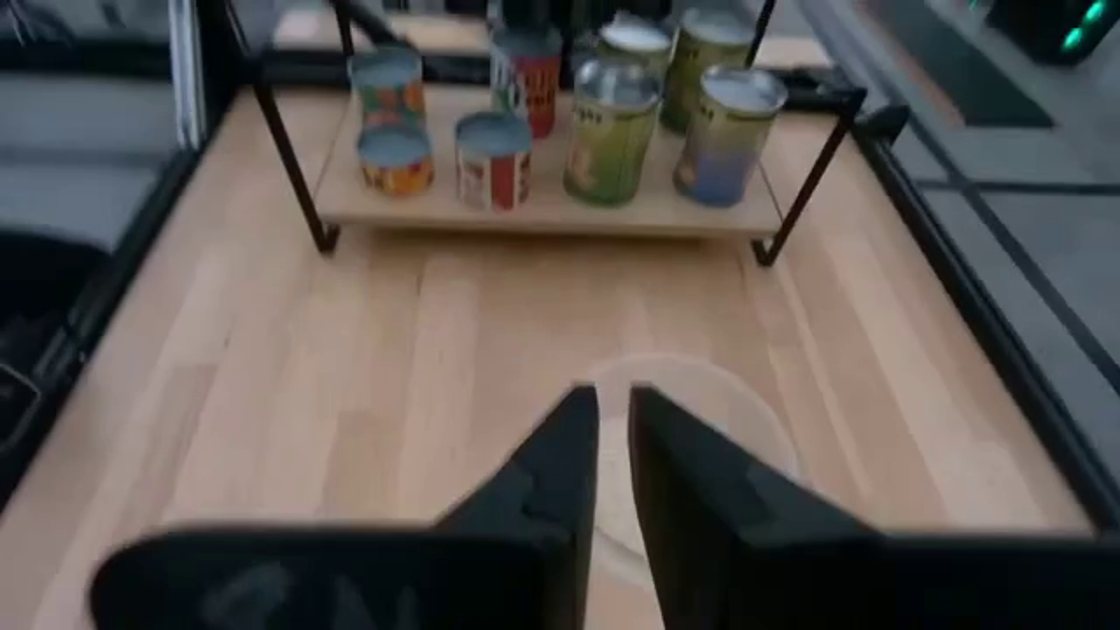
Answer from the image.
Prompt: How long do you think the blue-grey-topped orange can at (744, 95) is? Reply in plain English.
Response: A ruler laid along the blue-grey-topped orange can at (744, 95) would read about 4.5 inches.

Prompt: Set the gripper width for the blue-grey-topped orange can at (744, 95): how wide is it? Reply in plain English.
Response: Edge to edge, the blue-grey-topped orange can at (744, 95) spans 2.4 inches.

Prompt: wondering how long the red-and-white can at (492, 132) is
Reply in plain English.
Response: The length of the red-and-white can at (492, 132) is about 3.2 inches.

